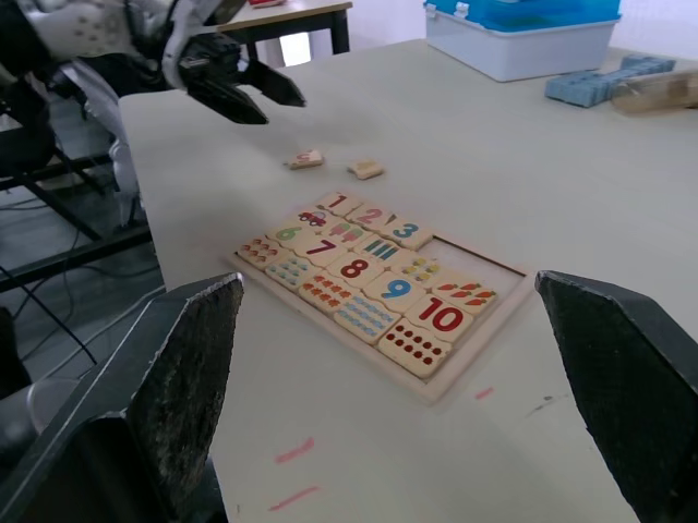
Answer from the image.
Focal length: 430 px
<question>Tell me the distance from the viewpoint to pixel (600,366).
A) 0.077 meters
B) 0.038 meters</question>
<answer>A</answer>
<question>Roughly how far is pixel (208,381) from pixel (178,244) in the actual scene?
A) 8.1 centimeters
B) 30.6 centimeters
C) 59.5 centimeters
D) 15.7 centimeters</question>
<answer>B</answer>
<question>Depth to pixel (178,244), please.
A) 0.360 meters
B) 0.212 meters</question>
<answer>A</answer>
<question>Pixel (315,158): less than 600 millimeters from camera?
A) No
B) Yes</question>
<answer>B</answer>
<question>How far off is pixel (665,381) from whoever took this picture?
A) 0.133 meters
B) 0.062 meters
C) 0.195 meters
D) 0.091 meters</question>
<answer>B</answer>
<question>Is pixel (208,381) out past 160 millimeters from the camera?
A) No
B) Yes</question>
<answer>A</answer>
